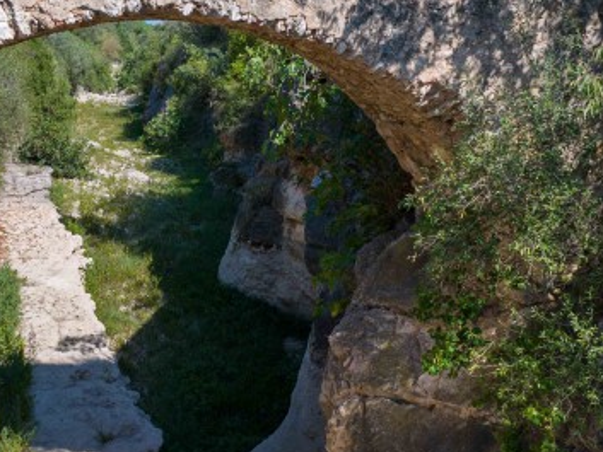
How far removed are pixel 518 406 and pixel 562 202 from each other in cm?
129

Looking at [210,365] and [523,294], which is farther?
[210,365]

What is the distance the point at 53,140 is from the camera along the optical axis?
18620 mm

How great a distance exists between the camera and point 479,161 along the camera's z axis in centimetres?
517

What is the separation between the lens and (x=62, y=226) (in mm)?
14977

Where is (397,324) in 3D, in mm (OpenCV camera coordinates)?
(699, 760, 6027)

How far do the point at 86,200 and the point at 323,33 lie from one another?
39.6ft

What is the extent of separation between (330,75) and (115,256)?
8.46 metres

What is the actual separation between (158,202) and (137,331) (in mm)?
5943

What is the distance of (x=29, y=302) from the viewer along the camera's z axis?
11.8m

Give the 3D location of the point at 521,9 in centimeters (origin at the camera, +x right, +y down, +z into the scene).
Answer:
(154, -154, 623)

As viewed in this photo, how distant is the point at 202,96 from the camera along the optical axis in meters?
21.7

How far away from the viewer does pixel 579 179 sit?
208 inches

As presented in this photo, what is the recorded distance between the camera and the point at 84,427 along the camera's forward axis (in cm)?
867

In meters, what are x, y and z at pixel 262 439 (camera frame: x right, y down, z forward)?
(-0.48, 2.60, 9.30)

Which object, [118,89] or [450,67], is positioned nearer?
[450,67]

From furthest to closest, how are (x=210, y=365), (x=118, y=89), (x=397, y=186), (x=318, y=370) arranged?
(x=118, y=89)
(x=210, y=365)
(x=318, y=370)
(x=397, y=186)

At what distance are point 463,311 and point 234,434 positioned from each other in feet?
15.5

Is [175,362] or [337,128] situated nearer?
[337,128]

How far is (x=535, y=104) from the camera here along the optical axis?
5.40 m

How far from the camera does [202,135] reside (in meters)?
21.3

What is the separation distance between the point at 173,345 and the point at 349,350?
568cm

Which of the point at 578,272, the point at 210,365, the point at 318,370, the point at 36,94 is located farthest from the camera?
the point at 36,94
